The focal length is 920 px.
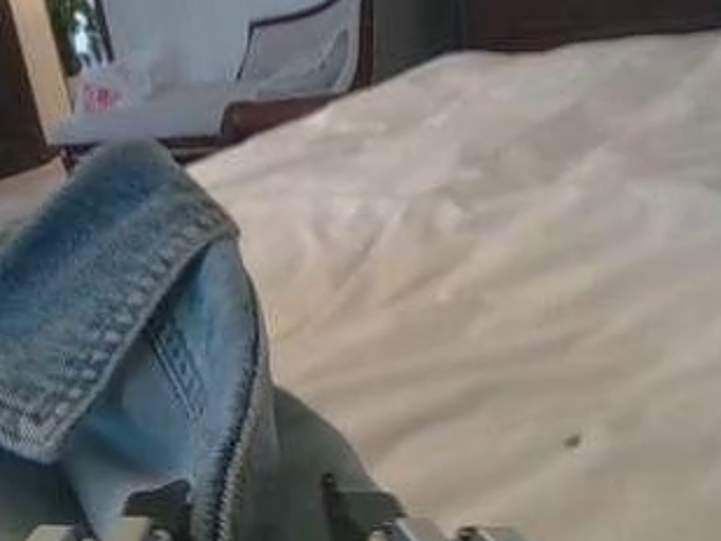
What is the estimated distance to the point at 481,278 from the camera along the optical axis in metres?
0.691

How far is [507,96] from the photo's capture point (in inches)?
50.12

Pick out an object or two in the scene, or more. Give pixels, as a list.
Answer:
- jacket (40, 322)

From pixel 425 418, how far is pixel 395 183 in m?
0.438

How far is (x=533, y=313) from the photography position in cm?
62.9

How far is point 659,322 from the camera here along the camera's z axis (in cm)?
57.9

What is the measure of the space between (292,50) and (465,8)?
102.7 centimetres

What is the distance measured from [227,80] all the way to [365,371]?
3913mm

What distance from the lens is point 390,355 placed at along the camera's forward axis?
60.5 centimetres

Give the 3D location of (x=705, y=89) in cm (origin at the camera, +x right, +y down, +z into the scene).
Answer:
(39.6, -21.0, 114.4)

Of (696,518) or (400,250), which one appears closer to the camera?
(696,518)

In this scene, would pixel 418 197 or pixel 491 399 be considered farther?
pixel 418 197

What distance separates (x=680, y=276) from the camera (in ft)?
2.028

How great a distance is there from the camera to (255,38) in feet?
13.419

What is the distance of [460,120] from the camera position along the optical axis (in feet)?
3.870

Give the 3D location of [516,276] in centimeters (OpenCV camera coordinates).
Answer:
(10.9, 0.5, 67.8)

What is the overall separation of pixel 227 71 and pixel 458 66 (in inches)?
115.15

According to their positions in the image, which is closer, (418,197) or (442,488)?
(442,488)
